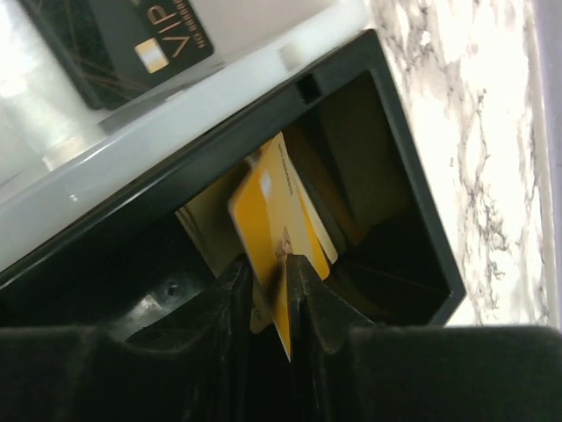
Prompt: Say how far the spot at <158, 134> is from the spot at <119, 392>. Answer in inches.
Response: around 2.2 inches

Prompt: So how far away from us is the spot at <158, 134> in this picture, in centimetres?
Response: around 8.6 centimetres

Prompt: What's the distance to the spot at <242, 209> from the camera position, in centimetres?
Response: around 13.0 centimetres

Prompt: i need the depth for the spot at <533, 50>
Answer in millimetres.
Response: around 340 millimetres

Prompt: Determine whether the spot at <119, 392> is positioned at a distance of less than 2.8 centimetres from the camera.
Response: no

